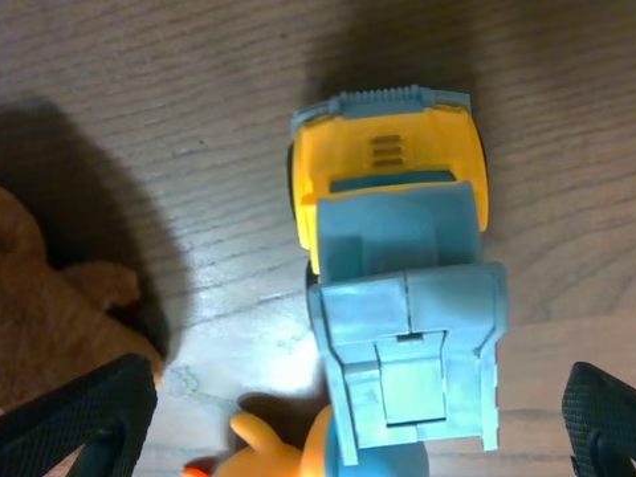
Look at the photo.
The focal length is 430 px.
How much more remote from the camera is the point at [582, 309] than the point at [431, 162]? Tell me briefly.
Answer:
About 6.0cm further away.
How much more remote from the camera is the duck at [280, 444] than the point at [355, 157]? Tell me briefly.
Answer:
About 7.9cm further away.
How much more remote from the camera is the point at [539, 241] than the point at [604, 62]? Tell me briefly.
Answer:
About 2.4cm further away.
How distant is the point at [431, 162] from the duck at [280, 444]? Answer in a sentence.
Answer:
The distance is about 14.8cm.
